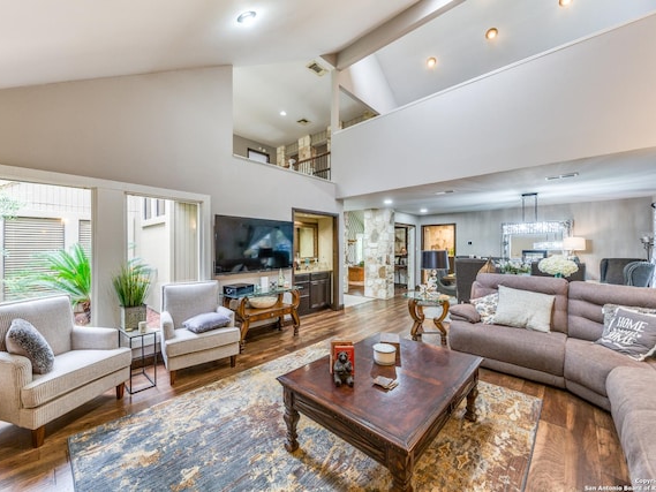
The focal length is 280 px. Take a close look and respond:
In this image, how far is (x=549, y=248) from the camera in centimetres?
715

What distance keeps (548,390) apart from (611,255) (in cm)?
602

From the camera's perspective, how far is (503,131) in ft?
12.0

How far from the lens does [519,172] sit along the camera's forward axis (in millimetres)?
3808

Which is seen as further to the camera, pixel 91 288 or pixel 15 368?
pixel 91 288

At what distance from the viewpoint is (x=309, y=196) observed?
520cm

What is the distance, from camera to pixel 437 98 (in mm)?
4175

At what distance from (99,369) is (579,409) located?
3.93m

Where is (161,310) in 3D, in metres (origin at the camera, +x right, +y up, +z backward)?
(-1.93, -0.75, -3.09)

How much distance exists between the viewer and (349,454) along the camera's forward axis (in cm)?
179

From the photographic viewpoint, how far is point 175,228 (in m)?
3.77

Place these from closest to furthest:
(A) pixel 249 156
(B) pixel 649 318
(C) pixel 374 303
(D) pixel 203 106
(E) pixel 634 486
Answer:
(E) pixel 634 486
(B) pixel 649 318
(D) pixel 203 106
(C) pixel 374 303
(A) pixel 249 156

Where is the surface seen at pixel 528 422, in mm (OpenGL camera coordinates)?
(1522, -1347, -2183)

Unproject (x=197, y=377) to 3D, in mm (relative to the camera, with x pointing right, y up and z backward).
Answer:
(-1367, -1371, -2804)

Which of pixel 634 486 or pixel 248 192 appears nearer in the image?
pixel 634 486

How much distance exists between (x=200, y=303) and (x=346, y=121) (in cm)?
595

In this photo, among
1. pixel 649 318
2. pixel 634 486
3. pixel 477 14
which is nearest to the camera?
pixel 634 486

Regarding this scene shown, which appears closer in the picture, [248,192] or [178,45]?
[178,45]

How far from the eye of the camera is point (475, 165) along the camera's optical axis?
3.90 metres

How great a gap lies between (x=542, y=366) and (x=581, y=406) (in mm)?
364

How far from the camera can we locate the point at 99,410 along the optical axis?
2.19 meters

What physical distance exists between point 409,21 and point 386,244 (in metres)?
4.46

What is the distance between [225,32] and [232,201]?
201cm
